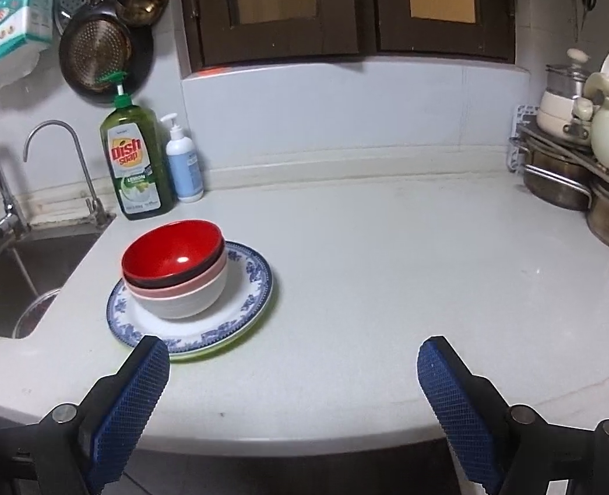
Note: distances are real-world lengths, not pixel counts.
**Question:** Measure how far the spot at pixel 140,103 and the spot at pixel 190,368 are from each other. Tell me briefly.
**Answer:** Around 53.3 cm.

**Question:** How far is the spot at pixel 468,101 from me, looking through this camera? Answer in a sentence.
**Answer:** It's 63.3 cm away.

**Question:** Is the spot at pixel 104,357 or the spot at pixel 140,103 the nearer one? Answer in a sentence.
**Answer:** The spot at pixel 104,357 is in front.

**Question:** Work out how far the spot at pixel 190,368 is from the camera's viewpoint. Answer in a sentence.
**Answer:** Its depth is about 33.5 cm.

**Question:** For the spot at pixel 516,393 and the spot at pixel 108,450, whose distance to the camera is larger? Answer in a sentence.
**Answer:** That's the spot at pixel 516,393.

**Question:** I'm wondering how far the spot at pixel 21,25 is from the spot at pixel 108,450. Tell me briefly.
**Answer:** Just about 71.6 cm.

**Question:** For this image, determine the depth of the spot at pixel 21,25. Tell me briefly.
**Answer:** Approximately 39.4 cm.

